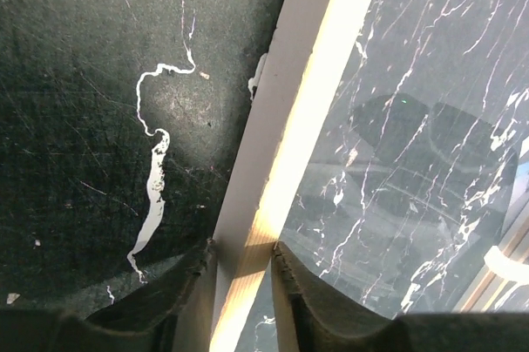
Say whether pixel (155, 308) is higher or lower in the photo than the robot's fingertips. In the photo, pixel (155, 308) appears lower than the robot's fingertips.
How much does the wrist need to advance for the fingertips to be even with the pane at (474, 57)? 0.086 m or so.
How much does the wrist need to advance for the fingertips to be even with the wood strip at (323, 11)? 0.026 m or so.
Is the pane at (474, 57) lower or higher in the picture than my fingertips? In the picture, the pane at (474, 57) appears higher than the fingertips.
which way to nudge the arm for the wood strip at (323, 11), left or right Right, that's it.
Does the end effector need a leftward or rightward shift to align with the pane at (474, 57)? Confirmed: right.
